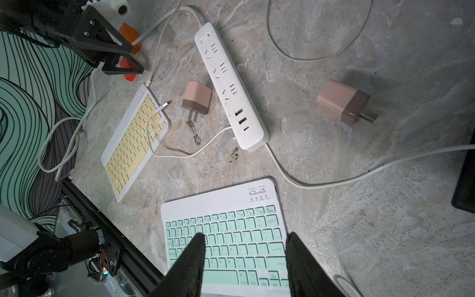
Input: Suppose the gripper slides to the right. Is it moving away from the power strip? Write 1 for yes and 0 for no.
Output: 0
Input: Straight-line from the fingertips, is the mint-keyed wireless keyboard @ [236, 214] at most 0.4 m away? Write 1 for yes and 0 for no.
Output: 1
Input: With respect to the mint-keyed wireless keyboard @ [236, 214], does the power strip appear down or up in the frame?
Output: up
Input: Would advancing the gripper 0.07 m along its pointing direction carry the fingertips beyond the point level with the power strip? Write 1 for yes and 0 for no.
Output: 0
